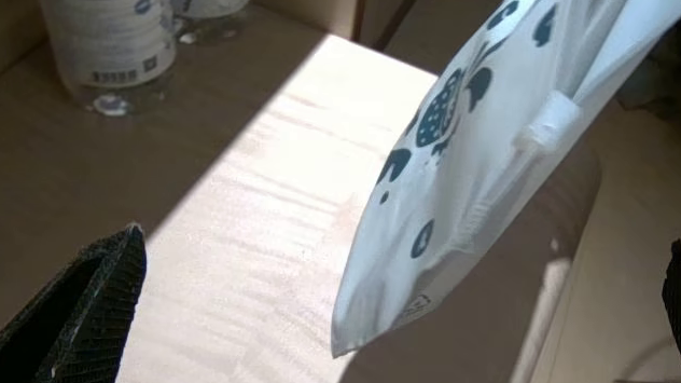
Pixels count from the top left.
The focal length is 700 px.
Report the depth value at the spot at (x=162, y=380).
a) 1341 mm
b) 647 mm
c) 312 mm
c
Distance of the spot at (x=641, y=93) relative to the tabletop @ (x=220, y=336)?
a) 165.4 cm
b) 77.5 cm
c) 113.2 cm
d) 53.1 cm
a
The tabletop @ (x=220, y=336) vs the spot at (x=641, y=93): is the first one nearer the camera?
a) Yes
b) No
a
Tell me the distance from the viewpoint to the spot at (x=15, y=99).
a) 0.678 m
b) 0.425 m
b
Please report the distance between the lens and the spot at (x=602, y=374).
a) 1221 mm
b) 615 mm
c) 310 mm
a
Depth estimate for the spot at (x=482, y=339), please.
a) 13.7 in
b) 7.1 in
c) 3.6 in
a
